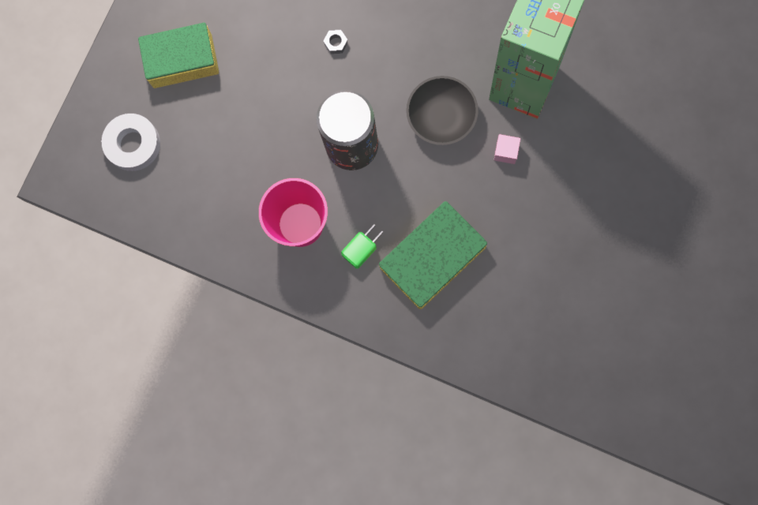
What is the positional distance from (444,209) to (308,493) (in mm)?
934

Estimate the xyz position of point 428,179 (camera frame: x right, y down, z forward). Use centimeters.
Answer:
(6.1, -9.0, 131.0)

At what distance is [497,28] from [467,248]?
0.29 m

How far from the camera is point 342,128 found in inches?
47.22

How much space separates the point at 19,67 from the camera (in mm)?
2196

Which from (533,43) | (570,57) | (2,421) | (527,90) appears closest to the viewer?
(533,43)

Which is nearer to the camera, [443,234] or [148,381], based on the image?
[443,234]

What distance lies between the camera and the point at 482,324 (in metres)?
1.28

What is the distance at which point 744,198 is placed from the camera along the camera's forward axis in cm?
129.0

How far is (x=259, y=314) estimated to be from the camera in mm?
2088

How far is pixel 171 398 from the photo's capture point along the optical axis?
2.07 metres

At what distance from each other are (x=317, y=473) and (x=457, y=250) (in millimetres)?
901

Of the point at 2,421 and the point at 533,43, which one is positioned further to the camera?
the point at 2,421

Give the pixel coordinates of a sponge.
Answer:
(178,55)

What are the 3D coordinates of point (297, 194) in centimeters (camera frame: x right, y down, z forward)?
(-9.9, -7.0, 127.8)

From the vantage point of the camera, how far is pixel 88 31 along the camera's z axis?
2.20 m

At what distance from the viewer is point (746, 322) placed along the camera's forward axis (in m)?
1.26

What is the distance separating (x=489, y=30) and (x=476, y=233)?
0.883 feet
